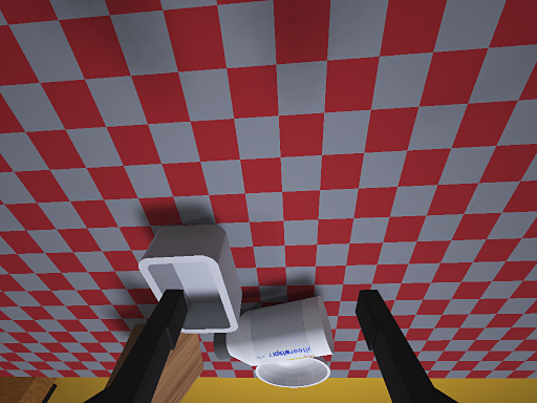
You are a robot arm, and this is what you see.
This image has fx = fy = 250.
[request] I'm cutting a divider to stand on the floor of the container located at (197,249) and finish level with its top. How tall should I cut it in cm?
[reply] 2.6
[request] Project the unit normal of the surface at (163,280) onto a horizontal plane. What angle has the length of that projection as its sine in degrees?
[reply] 90
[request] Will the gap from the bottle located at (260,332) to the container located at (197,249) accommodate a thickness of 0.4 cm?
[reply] Yes.
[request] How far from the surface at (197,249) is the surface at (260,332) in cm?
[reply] 10.4
